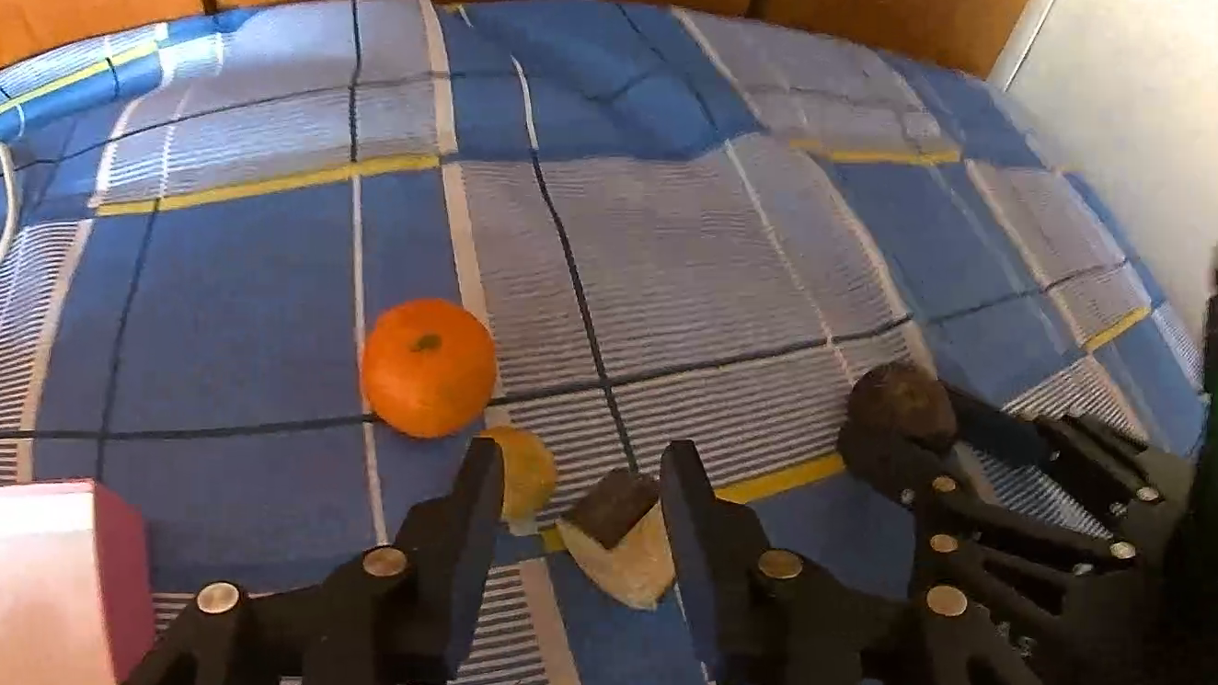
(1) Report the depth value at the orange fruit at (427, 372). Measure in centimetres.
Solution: 14.4 centimetres.
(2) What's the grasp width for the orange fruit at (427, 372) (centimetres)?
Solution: The orange fruit at (427, 372): about 3.7 centimetres.
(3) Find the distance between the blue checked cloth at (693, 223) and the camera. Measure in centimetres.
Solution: Estimated at 23.3 centimetres.
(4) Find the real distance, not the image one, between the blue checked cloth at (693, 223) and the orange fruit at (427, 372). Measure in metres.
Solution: That's roughly 0.135 metres.
